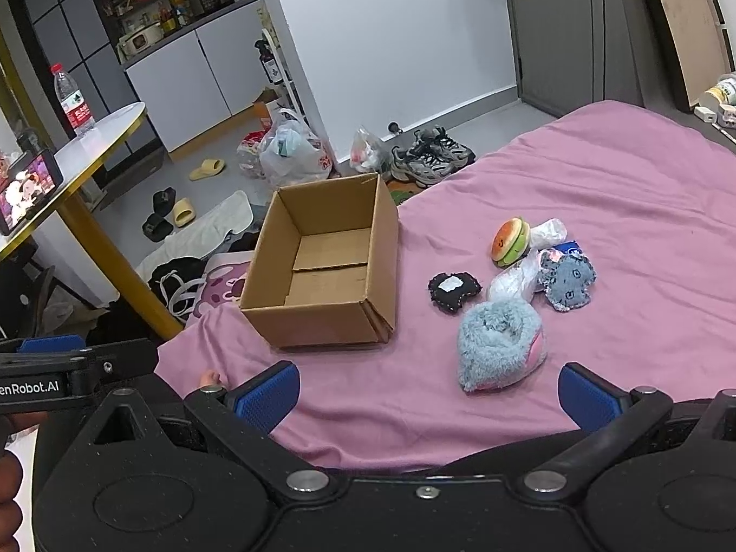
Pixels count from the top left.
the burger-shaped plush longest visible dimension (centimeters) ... 6.0
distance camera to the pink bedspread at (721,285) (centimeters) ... 38.1
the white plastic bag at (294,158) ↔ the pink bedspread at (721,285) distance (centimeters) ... 132.3
